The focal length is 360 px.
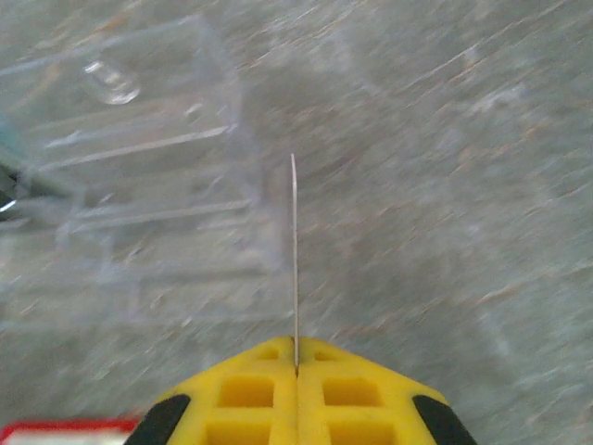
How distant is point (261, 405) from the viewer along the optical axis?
72 millimetres

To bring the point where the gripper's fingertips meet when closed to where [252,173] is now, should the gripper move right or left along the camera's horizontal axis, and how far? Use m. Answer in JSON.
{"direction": "left", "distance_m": 0.029}

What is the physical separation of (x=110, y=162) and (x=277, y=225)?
12.9 centimetres

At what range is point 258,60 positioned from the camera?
0.752 feet

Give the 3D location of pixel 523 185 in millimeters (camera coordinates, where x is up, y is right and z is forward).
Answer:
(16, 109, 175)

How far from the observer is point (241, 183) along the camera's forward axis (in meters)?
0.214

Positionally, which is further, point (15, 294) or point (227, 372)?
point (15, 294)

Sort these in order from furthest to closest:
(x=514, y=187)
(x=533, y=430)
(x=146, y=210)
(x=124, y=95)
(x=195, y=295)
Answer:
(x=124, y=95) → (x=146, y=210) → (x=195, y=295) → (x=514, y=187) → (x=533, y=430)

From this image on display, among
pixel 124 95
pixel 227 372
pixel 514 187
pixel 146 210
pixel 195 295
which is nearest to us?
pixel 227 372

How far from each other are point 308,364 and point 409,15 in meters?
0.209

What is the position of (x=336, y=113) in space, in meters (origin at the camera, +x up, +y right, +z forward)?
(0.061, 0.021, 0.208)

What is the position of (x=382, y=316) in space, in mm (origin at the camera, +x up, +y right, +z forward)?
(-48, 41, 179)

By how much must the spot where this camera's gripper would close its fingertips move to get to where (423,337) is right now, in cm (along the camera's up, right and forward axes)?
(-2.1, 5.9, 7.9)

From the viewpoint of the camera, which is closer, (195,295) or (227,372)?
(227,372)

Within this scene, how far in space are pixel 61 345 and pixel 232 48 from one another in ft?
0.715

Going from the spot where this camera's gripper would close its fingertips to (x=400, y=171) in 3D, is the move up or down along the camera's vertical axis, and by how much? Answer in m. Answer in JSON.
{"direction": "up", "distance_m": 0.060}

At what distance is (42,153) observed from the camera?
26.2 centimetres

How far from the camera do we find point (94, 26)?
275 millimetres

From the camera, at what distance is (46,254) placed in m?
0.241

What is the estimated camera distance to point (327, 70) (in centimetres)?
21.5

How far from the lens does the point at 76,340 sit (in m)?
0.222

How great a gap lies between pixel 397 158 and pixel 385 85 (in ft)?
0.146

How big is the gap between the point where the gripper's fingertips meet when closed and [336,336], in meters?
0.095

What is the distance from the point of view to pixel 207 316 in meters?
0.203

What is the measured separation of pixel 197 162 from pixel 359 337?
0.459 ft

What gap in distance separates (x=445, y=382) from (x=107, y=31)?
12.61 inches

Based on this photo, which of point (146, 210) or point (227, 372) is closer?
point (227, 372)
